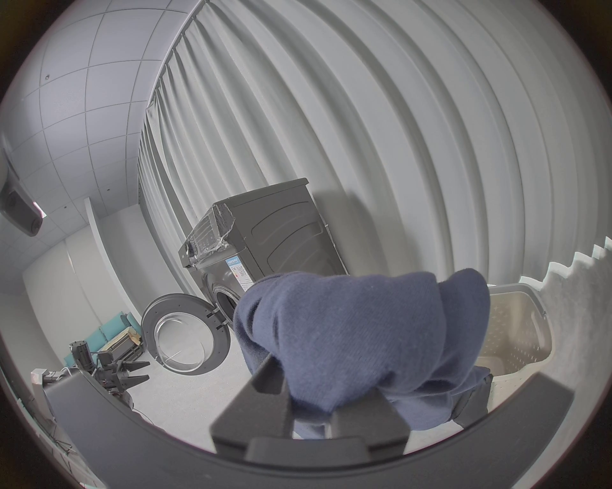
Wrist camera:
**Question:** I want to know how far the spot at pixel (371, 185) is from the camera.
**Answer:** It's roughly 644 mm from the lens.

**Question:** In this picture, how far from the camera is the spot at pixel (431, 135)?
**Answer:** I'd say 462 mm.

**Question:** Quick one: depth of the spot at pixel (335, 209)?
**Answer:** It's about 781 mm away.

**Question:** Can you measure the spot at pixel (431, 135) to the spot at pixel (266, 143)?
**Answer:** Approximately 774 mm.

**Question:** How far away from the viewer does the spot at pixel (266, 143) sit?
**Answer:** Approximately 797 mm.

